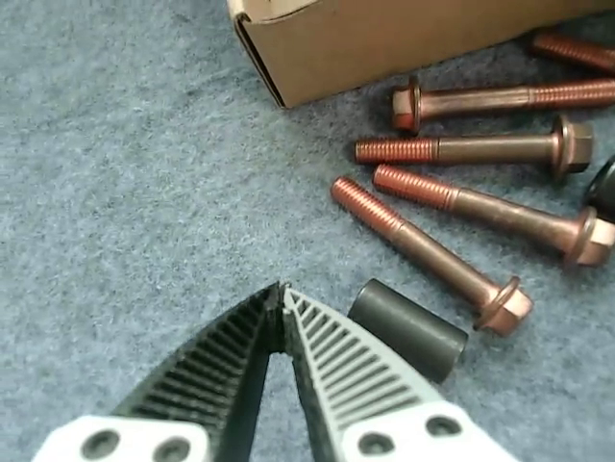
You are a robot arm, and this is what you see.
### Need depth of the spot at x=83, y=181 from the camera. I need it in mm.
The spot at x=83, y=181 sits about 191 millimeters away.

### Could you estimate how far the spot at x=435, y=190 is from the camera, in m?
It's roughly 0.145 meters from the lens.

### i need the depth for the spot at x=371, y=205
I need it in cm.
Estimated at 14.9 centimeters.

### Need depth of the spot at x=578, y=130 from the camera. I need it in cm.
About 13.2 centimeters.

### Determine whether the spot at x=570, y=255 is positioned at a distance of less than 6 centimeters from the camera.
no

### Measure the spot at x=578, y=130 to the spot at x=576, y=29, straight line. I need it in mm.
Best guess: 49 millimeters.

